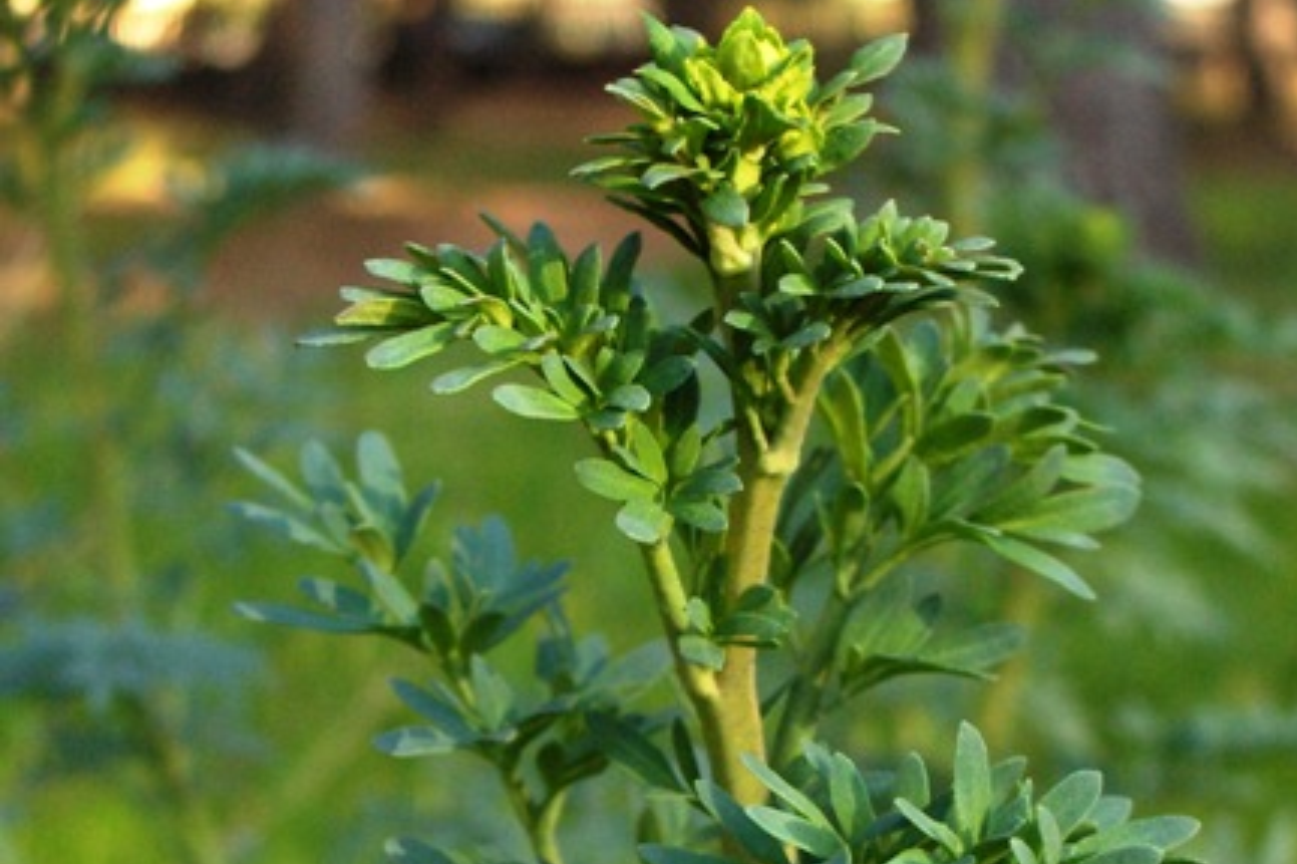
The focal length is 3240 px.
Can I get the width of the green flower bud cluster at pixel (735,136)? Answer in a sentence. Answer: For the green flower bud cluster at pixel (735,136), the width is 0.04 m.
Distance of the rue plant at pixel (801,856) from the lens? Answer in a sentence. Answer: The distance from the camera to the rue plant at pixel (801,856) is 0.45 m.
Tell me the distance from the viewpoint to the green flower bud cluster at pixel (735,136). Answer in a sentence. Answer: The green flower bud cluster at pixel (735,136) is at a depth of 0.43 m.
